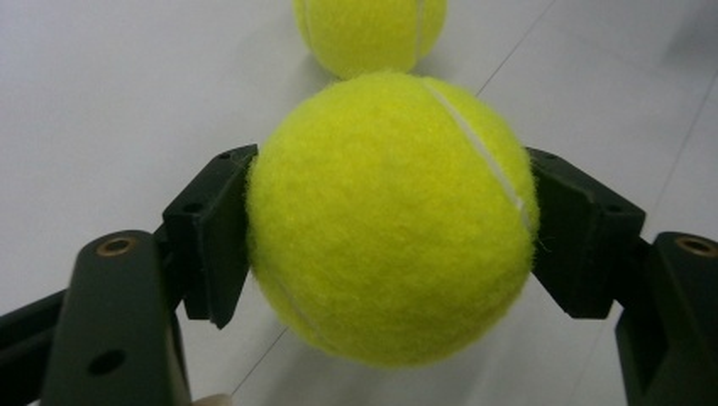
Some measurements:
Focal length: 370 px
[request] camera to the tennis ball near (x=392, y=208) distance pls
A rough figure will do.
[reply] The camera is 7 cm from the tennis ball near (x=392, y=208).
[request] Determine the physical width of the tennis ball near (x=392, y=208). A rough figure will do.
[reply] 6 cm, roughly.
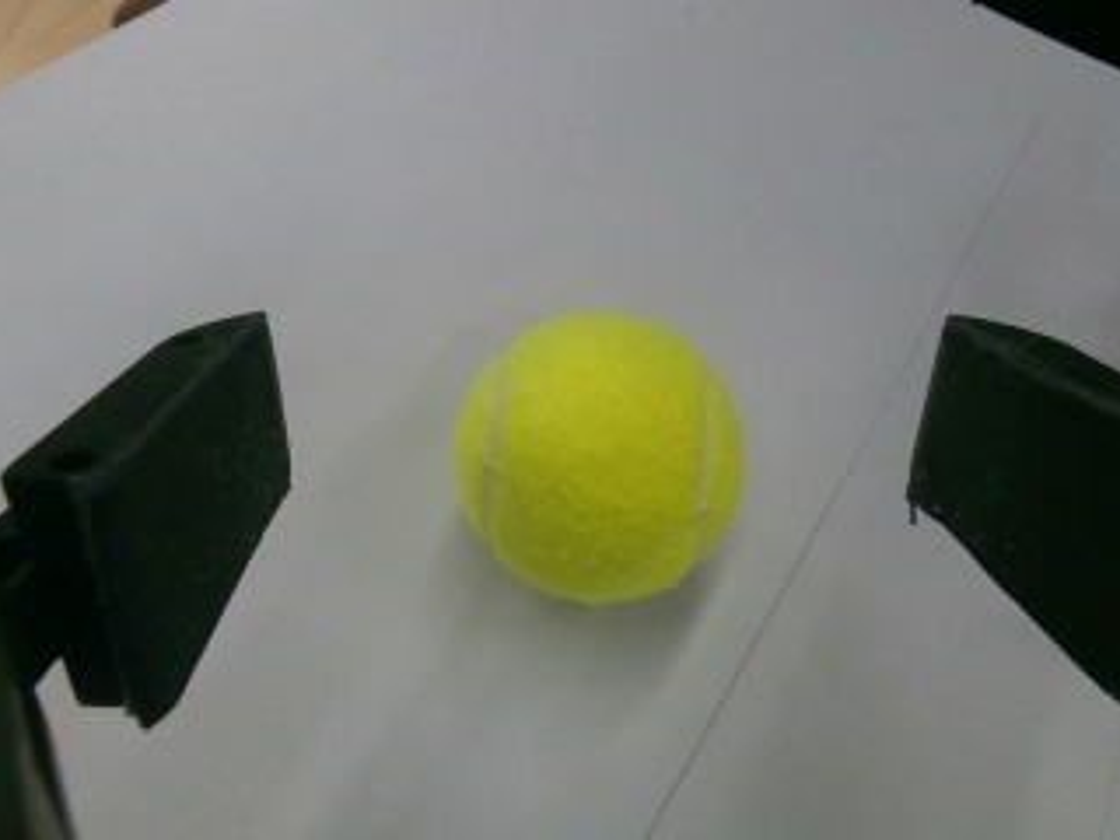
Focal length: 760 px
[request] camera to the tennis ball distance pls
A rough figure will do.
[reply] The camera is 15 cm from the tennis ball.
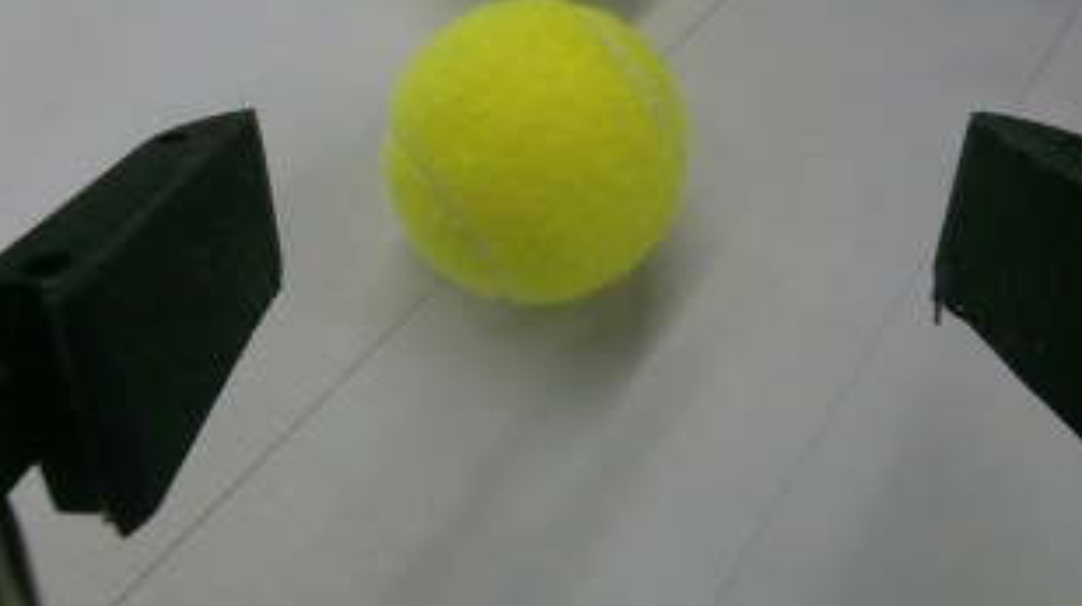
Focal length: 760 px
[request] camera to the tennis ball near (x=537, y=134) distance pls
A rough figure will do.
[reply] The camera is 14 cm from the tennis ball near (x=537, y=134).
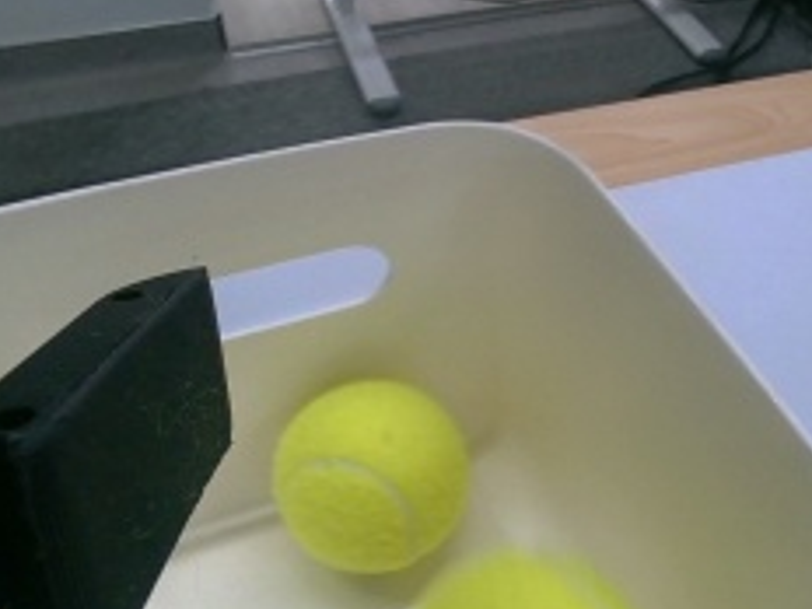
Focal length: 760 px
[request] camera to the tennis ball near (x=369, y=470) distance pls
A rough figure will do.
[reply] The camera is 24 cm from the tennis ball near (x=369, y=470).
